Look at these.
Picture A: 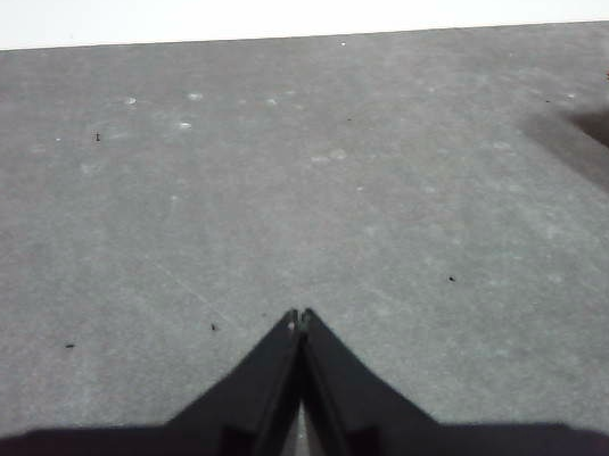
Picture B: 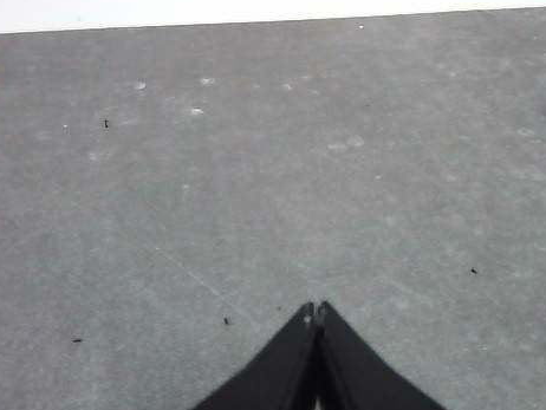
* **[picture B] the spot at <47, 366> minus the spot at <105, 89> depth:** -276 millimetres.
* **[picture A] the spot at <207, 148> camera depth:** 451 millimetres.
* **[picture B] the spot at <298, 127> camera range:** 470 millimetres.
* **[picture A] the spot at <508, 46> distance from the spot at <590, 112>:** 229 millimetres.
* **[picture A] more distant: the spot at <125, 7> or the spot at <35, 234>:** The spot at <125, 7>.
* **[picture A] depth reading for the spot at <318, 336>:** 114 millimetres.
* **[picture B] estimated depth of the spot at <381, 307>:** 287 millimetres.
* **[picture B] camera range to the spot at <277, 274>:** 311 millimetres.
